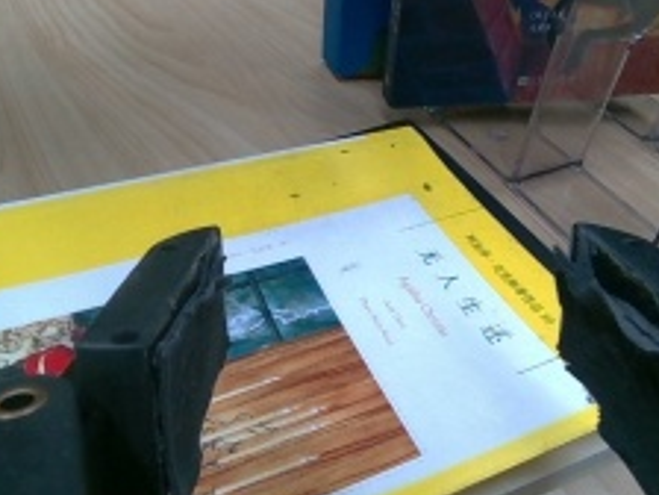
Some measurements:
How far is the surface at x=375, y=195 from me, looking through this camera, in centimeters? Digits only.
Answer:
22.5
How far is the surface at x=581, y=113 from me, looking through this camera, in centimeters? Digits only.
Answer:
30.4
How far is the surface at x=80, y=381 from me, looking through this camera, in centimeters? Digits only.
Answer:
6.9
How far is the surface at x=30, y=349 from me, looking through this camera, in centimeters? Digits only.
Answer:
17.3
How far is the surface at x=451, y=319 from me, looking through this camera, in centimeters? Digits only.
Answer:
18.6
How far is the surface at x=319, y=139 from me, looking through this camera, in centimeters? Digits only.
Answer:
34.1
